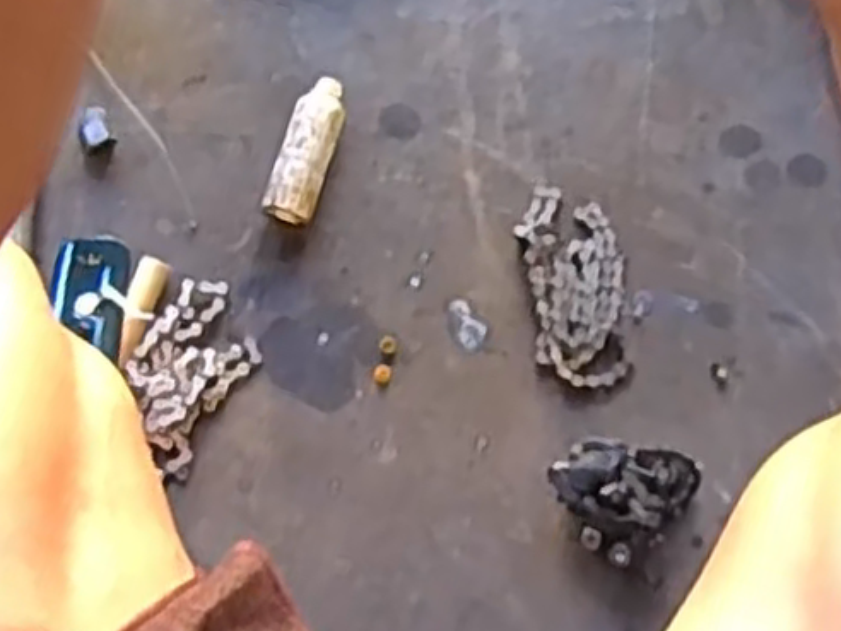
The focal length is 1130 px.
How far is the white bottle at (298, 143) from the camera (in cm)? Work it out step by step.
Edges: (332, 77), (282, 225)
True size ~ 12.4 cm
Apparent size = sqrt((332 - 282)**2 + (225 - 77)**2) = 156 px
Depth = focal length * true size / apparent size = 1130 * 12.4 / 156 = 89.8 cm
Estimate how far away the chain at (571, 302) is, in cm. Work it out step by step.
Edges: (555, 187), (591, 393)
True size ~ 16.6 cm
Apparent size = sqrt((591 - 555)**2 + (393 - 187)**2) = 209 px
Depth = focal length * true size / apparent size = 1130 * 16.6 / 209 = 89.8 cm
